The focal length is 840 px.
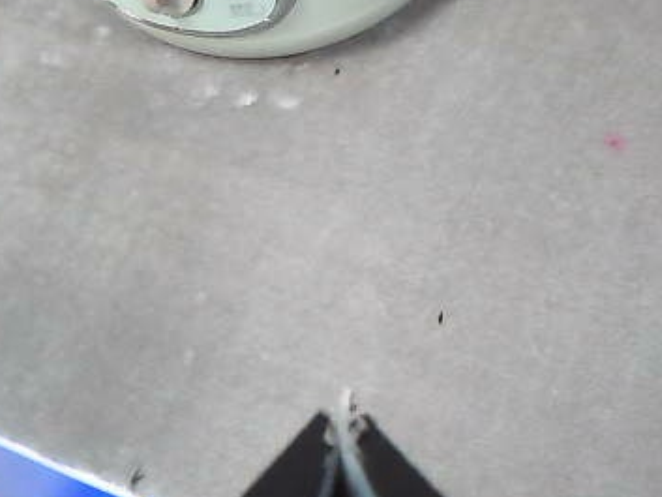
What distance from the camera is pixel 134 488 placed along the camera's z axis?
1.286 feet

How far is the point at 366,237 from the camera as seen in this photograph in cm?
43.5

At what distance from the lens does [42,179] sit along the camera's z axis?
1.582ft

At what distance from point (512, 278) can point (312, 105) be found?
15.3cm

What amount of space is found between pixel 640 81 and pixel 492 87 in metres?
0.078

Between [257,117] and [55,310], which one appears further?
[257,117]

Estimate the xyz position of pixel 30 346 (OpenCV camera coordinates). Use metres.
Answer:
(-0.153, 0.050, 0.434)

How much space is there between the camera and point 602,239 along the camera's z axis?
41.4cm

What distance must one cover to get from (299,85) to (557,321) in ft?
0.658

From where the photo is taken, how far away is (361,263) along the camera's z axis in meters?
0.429

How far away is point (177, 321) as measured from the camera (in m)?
0.429

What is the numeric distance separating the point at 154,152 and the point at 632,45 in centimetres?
27.1

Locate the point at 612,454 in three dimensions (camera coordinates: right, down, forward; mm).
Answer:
(123, 90, 366)

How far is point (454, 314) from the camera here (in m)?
0.408

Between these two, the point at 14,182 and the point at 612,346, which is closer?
the point at 612,346

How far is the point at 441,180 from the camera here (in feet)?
1.456

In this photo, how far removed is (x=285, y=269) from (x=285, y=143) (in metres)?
0.078

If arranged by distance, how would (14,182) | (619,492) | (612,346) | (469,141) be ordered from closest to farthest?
(619,492)
(612,346)
(469,141)
(14,182)

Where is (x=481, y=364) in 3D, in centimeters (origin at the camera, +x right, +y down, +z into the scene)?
(7.1, 5.5, 39.4)

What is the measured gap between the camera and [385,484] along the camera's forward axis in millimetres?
104

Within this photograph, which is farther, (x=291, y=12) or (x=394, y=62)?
(x=394, y=62)

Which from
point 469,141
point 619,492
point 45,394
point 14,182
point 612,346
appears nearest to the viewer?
point 619,492

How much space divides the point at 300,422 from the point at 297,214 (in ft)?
0.372
